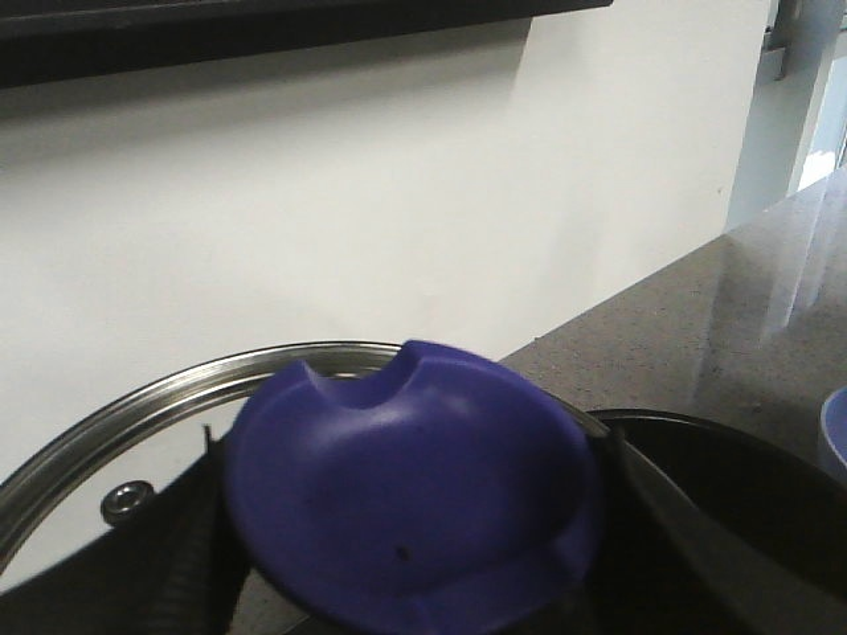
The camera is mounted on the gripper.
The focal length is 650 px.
Determine whether the purple lid knob is within 1 inch of the end-effector fingertips. Answer: Yep
